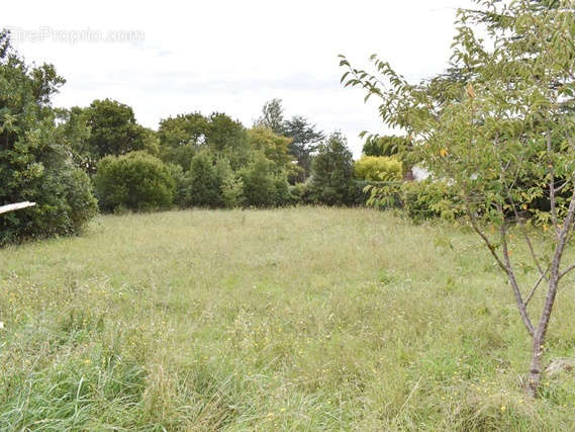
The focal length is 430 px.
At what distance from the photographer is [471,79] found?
3.55 metres

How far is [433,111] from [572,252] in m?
6.44

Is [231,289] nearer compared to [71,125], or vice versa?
[231,289]

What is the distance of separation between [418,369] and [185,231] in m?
8.84

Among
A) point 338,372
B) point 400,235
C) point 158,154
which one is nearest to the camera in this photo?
point 338,372

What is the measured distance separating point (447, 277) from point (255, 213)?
1065 cm

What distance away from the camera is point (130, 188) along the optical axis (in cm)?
1859

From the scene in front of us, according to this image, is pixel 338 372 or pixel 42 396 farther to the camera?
pixel 338 372

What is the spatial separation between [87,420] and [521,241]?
9.23 metres

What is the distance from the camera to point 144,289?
19.6 feet

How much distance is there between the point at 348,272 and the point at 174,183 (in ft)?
47.4

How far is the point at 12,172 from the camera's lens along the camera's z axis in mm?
9732

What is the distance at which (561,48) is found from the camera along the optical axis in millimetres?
2415

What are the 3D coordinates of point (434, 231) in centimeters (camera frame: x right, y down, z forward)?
(354, 37, 1032)

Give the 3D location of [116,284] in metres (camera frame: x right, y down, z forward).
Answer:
(-2.52, 1.01, 6.33)

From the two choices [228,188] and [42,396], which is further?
[228,188]

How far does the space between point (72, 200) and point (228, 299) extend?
790cm

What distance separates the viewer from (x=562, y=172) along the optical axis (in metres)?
2.93

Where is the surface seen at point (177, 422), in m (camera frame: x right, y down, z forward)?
(-0.67, 1.26, 2.62)

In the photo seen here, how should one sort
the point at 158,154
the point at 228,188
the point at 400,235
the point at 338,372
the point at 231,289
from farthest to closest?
the point at 158,154
the point at 228,188
the point at 400,235
the point at 231,289
the point at 338,372

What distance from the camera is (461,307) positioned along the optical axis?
5.04m

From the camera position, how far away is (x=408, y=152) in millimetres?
3053

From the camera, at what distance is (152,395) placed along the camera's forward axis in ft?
8.62
